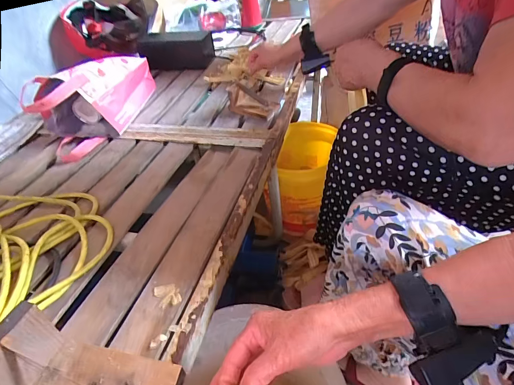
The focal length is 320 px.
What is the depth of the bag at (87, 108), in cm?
79.7
